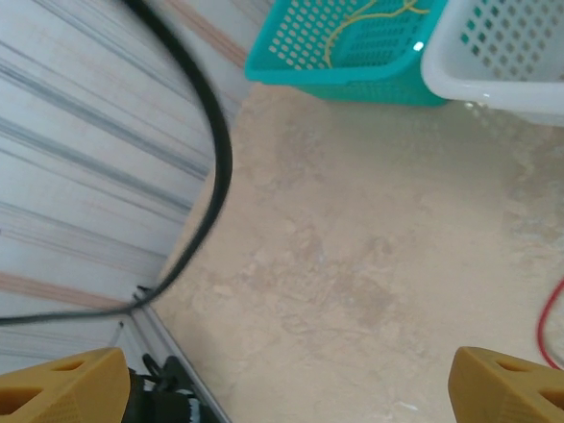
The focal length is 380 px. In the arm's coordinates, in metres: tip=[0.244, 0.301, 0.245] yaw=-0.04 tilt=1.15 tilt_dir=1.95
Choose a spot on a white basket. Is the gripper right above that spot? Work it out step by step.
White basket: pixel (516, 57)
Where the gripper would land: (533, 412)
Gap right in the picture ≈ 0.068 m (measured in the arm's xy plane; from this camera angle, the point appears left of the landing spot)
Gap up in the picture ≈ 0.240 m
Picture right, in the arm's axes = (cos(yaw), sin(yaw)) = (cos(-0.04), sin(-0.04)) = (0.999, -0.040)
Picture up, in the arm's axes = (-sin(yaw), cos(yaw)) = (0.040, 0.999)
Move = gap right × picture right + gap up × picture up = 0.068 × (0.999, -0.040) + 0.240 × (0.040, 0.999) = (0.078, 0.237) m
Target = tip + move = (0.244, 0.301) + (0.078, 0.237) = (0.322, 0.538) m
Length of the move = √(0.078² + 0.237²) = 0.250 m
Lined up (within 0.02 m)? 0.250 ≥ 0.02, so no
